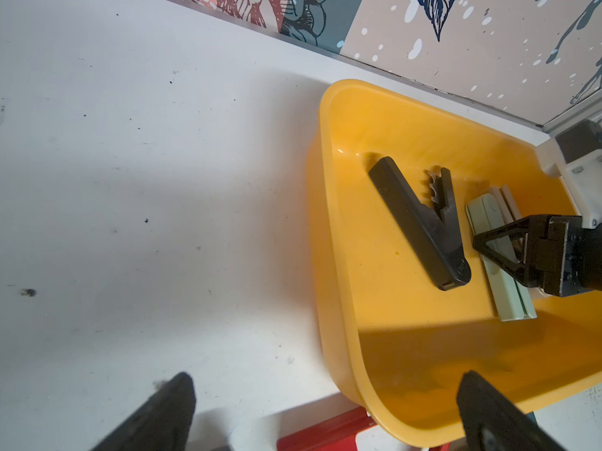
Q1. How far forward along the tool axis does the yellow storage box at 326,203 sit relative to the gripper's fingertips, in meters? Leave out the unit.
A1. 0.101

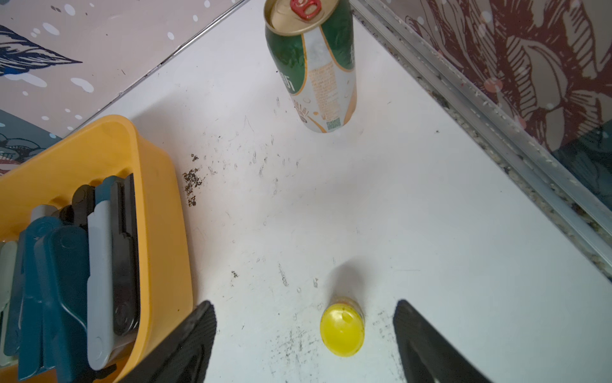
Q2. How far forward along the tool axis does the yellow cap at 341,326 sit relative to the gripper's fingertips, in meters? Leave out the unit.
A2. 0.038

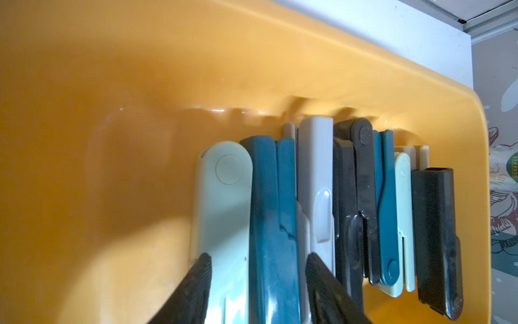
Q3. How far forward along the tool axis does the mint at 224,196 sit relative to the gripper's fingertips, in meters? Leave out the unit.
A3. 0.021

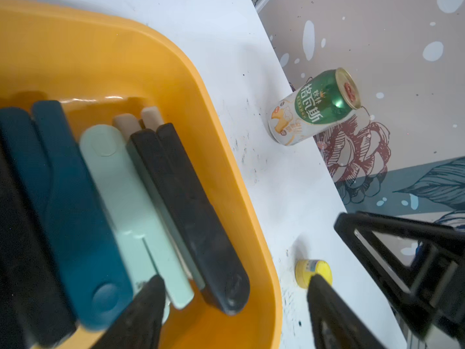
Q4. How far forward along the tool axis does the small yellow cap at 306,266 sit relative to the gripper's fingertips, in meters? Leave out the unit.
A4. 0.131

